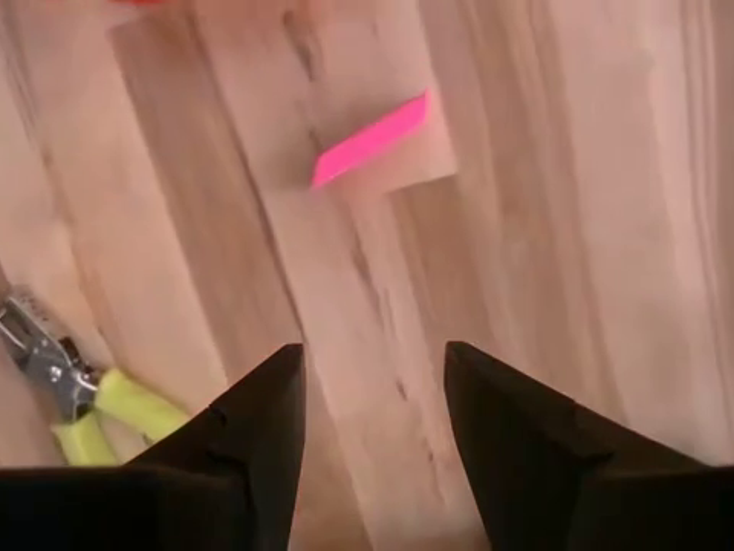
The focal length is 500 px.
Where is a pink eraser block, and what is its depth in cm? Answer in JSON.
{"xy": [399, 123], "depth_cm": 20.1}
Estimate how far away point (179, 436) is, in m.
0.065
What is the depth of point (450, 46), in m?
0.213
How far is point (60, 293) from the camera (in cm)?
23.9
